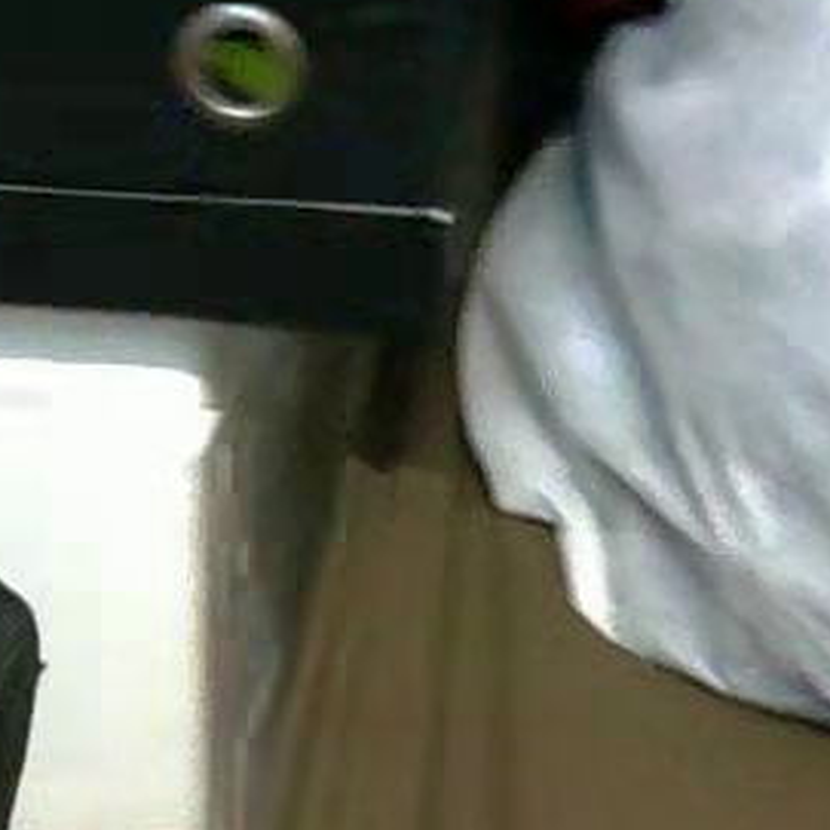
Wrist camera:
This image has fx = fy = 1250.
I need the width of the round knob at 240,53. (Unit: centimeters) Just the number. 2.9
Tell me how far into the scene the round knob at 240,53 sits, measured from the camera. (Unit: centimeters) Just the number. 26.6
